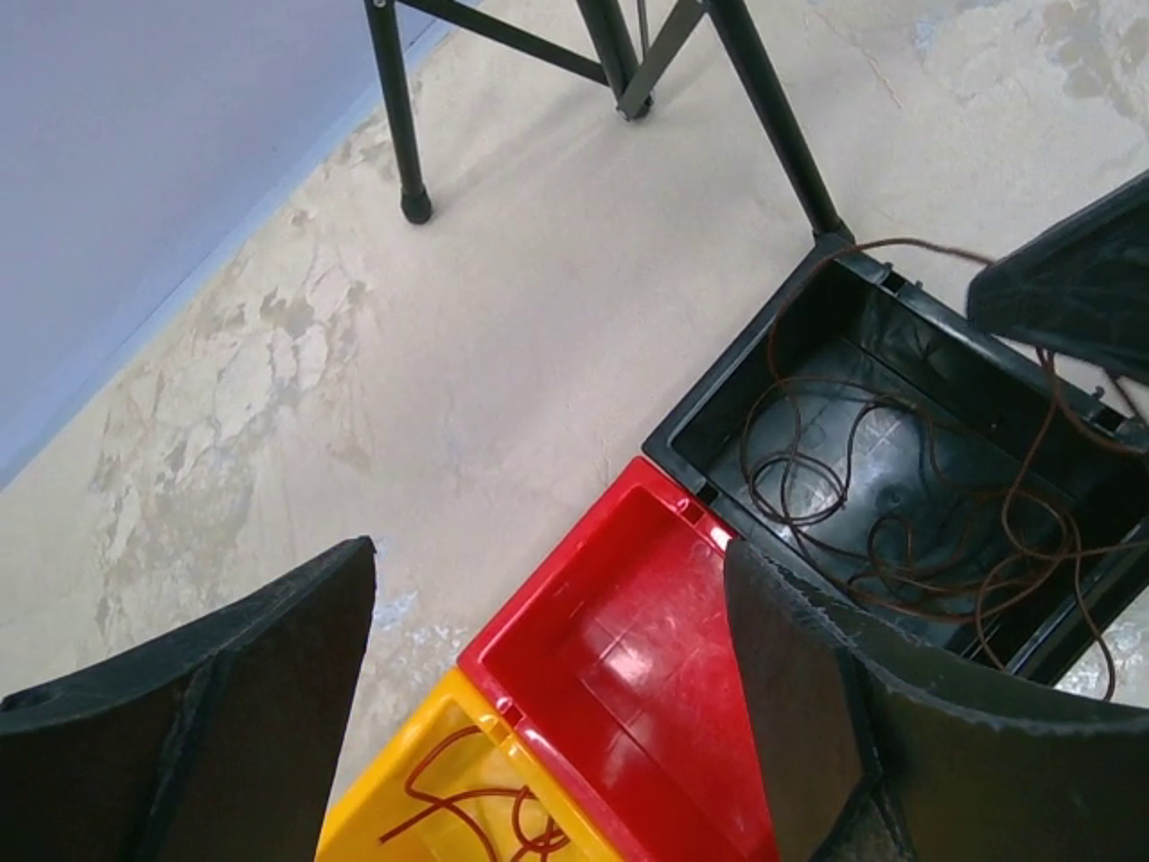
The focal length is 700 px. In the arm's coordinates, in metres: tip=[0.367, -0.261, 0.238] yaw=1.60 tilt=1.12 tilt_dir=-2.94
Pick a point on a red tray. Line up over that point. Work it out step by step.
Red tray: at (604, 663)
Going straight down, the gripper lands at: (709, 590)
Offset right in the image ≈ -0.056 m
Offset up in the image ≈ -0.035 m
Image right, in the arm's axes = (cos(yaw), sin(yaw)) = (cos(1.60), sin(1.60)) = (-0.029, 1.000)
Image up, in the arm's axes = (-sin(yaw), cos(yaw)) = (-1.000, -0.029)
Move = offset right × image right + offset up × image up = -0.056 × (-0.029, 1.000) + (-0.035) × (-1.000, -0.029) = (0.037, -0.055) m
Goal = tip + move = (0.367, -0.261) + (0.037, -0.055) = (0.404, -0.316) m
Length of the move = √(0.037² + (-0.055)²) = 0.066 m
Lined up before moving (within 0.02 m)? 0.066 ≥ 0.02, so no
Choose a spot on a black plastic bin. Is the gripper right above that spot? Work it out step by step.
Black plastic bin: at (859, 324)
Going straight down, the gripper lands at: (709, 590)
Offset right in the image ≈ 0.078 m
Offset up in the image ≈ 0.116 m
Image right, in the arm's axes = (cos(yaw), sin(yaw)) = (cos(1.60), sin(1.60)) = (-0.029, 1.000)
Image up, in the arm's axes = (-sin(yaw), cos(yaw)) = (-1.000, -0.029)
Move = offset right × image right + offset up × image up = 0.078 × (-0.029, 1.000) + 0.116 × (-1.000, -0.029) = (-0.118, 0.075) m
Goal = tip + move = (0.367, -0.261) + (-0.118, 0.075) = (0.249, -0.186) m
Length of the move = √((-0.118)² + 0.075²) = 0.140 m
Lined up (within 0.02 m)? 0.140 ≥ 0.02, so no
